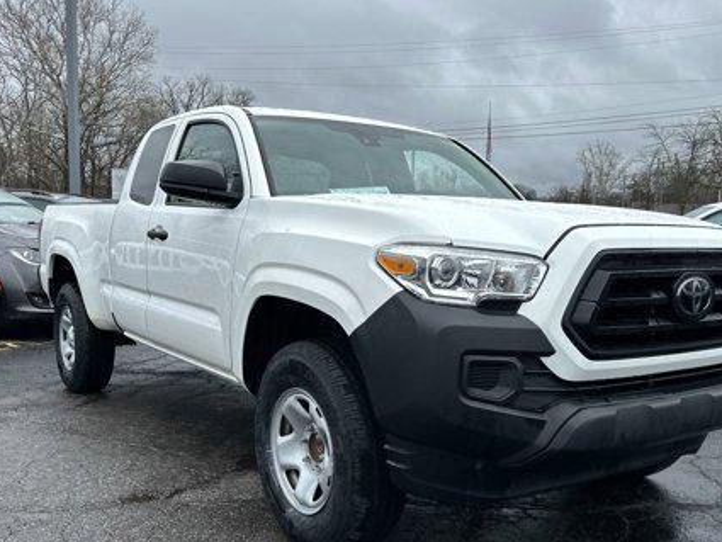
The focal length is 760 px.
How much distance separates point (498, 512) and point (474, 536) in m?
0.32

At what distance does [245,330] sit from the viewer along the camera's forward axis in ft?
11.5

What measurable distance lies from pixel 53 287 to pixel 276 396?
3.74m

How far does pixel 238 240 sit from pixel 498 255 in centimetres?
149

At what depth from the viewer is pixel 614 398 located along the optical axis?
2.59 metres

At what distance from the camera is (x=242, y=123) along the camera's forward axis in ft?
13.3

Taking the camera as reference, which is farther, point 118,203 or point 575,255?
point 118,203

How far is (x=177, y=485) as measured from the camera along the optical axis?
3992 millimetres

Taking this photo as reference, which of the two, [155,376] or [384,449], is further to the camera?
[155,376]

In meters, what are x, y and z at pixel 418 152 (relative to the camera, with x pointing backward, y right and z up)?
(-4.46, 0.34, 0.69)

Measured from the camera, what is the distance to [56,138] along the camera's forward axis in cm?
4351

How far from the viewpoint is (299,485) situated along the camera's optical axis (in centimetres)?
319

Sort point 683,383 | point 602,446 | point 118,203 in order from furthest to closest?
point 118,203, point 683,383, point 602,446

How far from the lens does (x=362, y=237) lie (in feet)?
9.32

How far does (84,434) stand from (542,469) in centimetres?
341

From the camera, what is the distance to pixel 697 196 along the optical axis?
57.0m

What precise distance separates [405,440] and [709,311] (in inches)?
51.8

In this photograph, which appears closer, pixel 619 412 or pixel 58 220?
pixel 619 412

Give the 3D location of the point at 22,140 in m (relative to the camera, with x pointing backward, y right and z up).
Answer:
(-44.03, -18.90, 7.26)

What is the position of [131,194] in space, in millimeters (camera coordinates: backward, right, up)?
(-5092, -1500, 495)

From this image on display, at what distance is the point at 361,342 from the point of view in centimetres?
268

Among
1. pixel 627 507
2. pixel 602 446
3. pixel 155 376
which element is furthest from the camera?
pixel 155 376

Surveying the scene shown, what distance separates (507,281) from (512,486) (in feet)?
2.32
